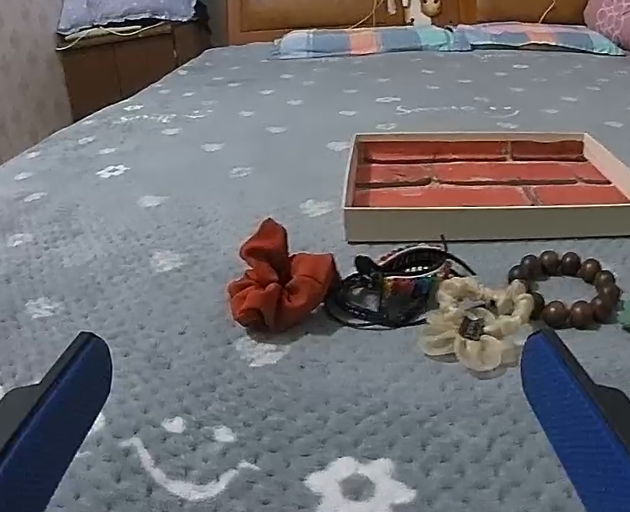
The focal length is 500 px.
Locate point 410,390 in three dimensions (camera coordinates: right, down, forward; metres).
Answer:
(0.059, 0.085, 0.299)

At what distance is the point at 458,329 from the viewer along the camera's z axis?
0.320 m

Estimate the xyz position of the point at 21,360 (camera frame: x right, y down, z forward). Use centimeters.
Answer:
(-21.3, 8.2, 31.4)

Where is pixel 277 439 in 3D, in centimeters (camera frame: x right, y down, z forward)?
(-2.1, 10.4, 26.7)

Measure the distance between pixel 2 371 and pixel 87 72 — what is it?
2033 millimetres

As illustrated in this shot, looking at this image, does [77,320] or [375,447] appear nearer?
[375,447]

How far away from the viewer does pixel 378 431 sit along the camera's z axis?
26.7 cm

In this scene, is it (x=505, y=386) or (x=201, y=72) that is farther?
(x=201, y=72)

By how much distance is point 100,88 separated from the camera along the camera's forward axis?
1977 mm

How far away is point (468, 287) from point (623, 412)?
0.281 metres

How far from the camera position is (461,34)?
1.609m

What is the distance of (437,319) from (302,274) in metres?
0.101

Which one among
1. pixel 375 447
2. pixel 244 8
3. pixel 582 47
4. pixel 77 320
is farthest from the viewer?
pixel 244 8

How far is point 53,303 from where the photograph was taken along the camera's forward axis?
15.29 inches

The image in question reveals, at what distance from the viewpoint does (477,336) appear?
316mm

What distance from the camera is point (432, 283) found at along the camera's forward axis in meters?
0.373

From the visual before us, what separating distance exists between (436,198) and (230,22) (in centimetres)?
183.0

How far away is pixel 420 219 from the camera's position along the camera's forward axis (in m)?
0.445

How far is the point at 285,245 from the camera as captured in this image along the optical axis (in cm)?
38.4

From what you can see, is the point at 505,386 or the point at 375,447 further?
the point at 505,386

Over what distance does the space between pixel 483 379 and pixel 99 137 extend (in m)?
0.851

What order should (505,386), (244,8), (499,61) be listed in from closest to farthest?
(505,386) < (499,61) < (244,8)

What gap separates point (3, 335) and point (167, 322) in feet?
0.453
